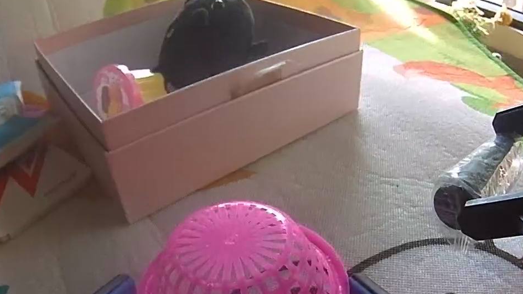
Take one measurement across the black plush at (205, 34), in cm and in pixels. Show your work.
Real span ≈ 8.0 cm
Edge pixels: (159, 53), (253, 15)
Span in the image = √((253 − 159)² + (53 − 15)²) = 101 px
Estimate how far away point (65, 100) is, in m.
0.254
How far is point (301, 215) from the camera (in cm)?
23.2
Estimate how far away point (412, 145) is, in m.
0.275
